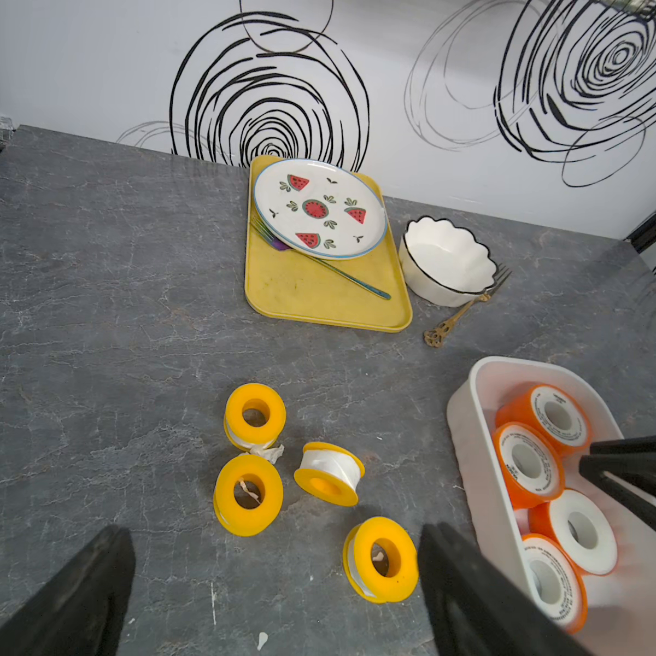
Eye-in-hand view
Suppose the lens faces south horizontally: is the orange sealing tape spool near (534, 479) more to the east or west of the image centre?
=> West.
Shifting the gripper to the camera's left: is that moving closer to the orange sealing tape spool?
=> No.
